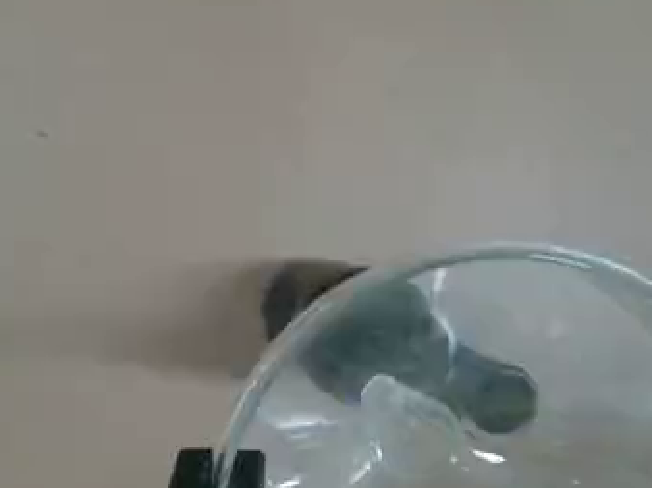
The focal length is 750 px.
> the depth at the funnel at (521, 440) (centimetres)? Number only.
17.6
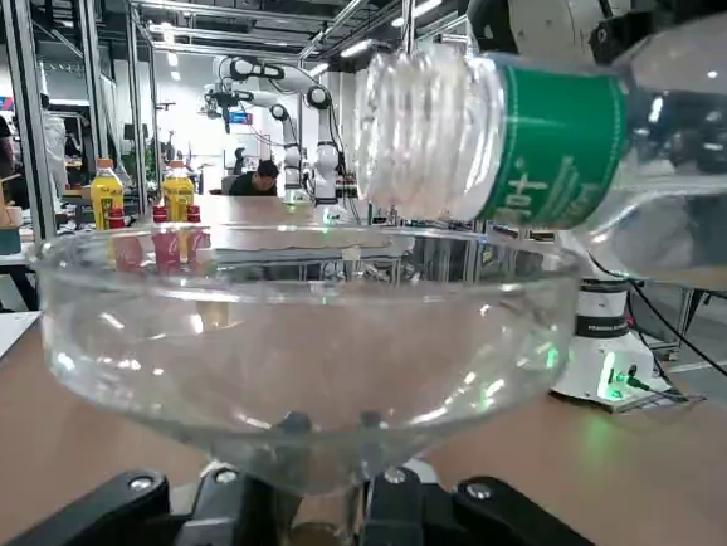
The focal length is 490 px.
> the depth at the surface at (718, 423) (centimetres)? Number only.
74.3
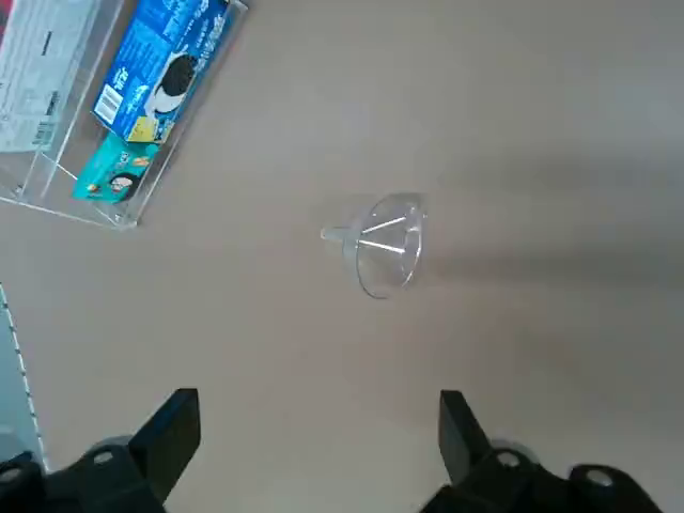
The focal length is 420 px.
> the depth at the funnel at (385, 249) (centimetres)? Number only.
49.5
